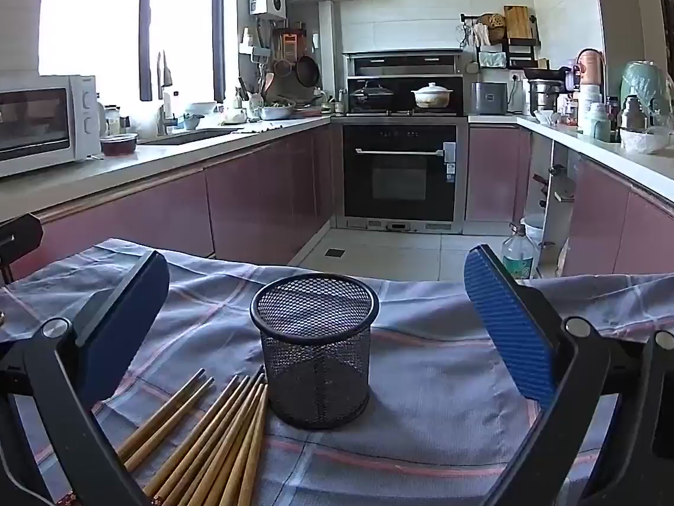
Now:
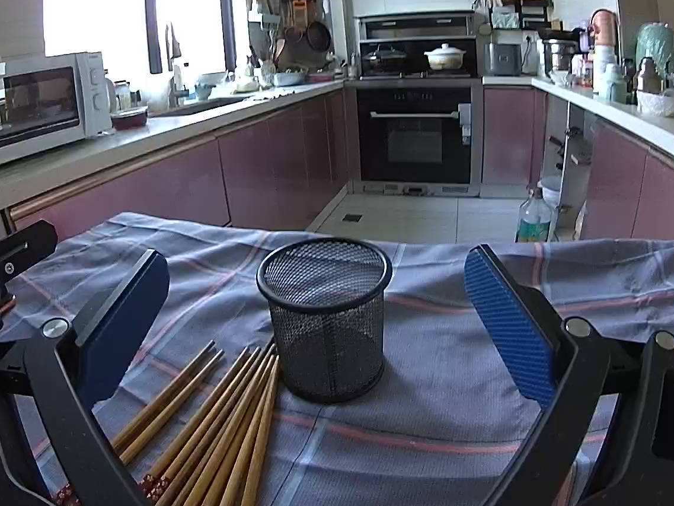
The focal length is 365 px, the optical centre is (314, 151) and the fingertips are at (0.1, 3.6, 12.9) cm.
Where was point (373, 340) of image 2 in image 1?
[359, 371]
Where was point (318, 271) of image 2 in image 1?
[307, 305]
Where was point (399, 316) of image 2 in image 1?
[384, 349]
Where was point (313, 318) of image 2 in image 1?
[303, 349]
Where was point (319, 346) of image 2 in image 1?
[308, 376]
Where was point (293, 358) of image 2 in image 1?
[282, 387]
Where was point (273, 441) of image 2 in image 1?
[264, 464]
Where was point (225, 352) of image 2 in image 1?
[215, 380]
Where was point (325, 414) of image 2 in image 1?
[313, 440]
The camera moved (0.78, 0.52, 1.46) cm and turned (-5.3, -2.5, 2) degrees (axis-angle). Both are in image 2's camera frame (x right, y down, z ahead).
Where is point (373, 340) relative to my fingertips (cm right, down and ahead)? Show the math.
Same point in image 1: (359, 371)
Lens distortion: too large to triangulate
Depth ≈ 22.2 cm
Right of the camera ≈ 4.0 cm
Down from the camera ≈ 12.8 cm
Offset = (right, down, depth) − fingertips = (4.0, 12.8, 22.2) − (0.1, 3.6, 12.9) = (3.9, 9.2, 9.3) cm
Would the fingertips close on that exact spot? no
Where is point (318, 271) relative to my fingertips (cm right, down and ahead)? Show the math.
Same point in image 1: (307, 305)
Lens distortion: small
Without the rotation = (307, 305) rotated by (5.3, 2.5, -2) degrees = (328, 267)
Disparity in x = 328 − 318 = 10 px
Pixels from centre = 328 − 314 = 14 px
Depth = (focal length × move right − pixels from centre × move ahead) ÷ disparity = (365 × 0.78 − 14 × 1.46) ÷ 10 = (284.7 − 20.44) ÷ 10 = 264.26 ÷ 10 = 26.4 cm
Right of the camera ≈ 0.3 cm
Down from the camera ≈ 9.1 cm
Offset = (right, down, depth) − fingertips = (0.3, 9.1, 26.4) − (0.1, 3.6, 12.9) = (0.2, 5.5, 13.5) cm
Would the fingertips close on that exact spot? no
